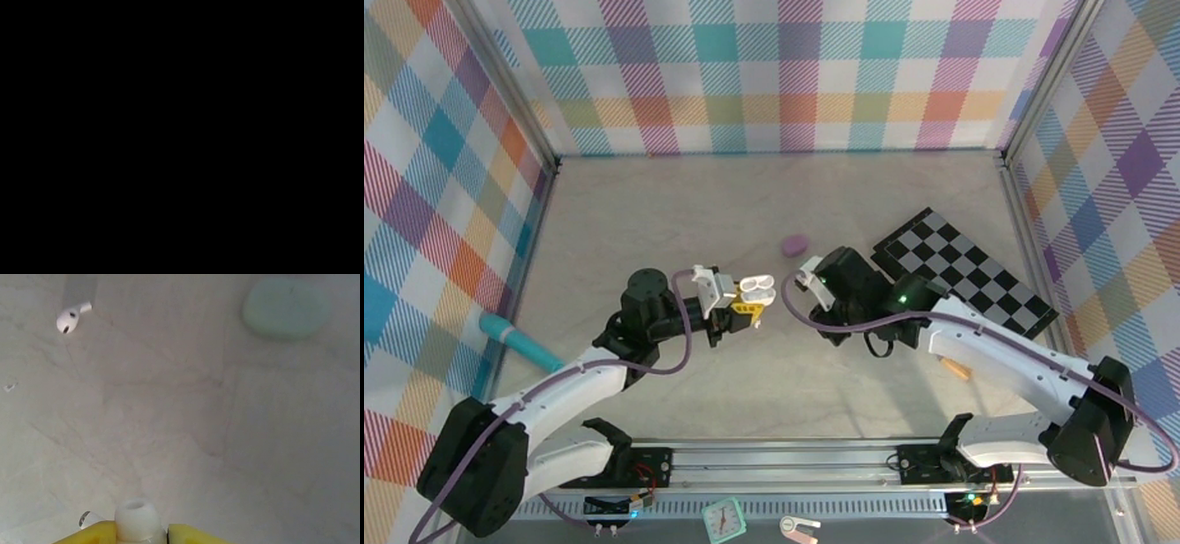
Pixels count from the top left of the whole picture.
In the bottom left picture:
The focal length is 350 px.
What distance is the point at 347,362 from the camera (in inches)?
11.63

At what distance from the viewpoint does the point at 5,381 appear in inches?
9.71

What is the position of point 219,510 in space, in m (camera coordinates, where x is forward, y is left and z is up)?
(0.262, -0.029, -0.076)

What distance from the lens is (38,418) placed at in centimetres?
24.7

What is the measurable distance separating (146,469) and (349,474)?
0.515 ft

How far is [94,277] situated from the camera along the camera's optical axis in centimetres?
26.9

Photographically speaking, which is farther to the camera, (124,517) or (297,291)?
(297,291)

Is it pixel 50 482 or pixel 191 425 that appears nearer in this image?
pixel 50 482

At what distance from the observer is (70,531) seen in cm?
24.1

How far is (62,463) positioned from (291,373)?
190mm

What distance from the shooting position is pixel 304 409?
28.4cm

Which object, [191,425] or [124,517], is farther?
[191,425]

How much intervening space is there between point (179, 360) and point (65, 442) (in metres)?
0.107

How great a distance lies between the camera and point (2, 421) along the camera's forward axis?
242 millimetres

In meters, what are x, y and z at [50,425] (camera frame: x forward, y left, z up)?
(0.248, 0.096, -0.012)

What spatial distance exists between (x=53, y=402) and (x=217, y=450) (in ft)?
0.423

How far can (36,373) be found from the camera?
0.251 meters
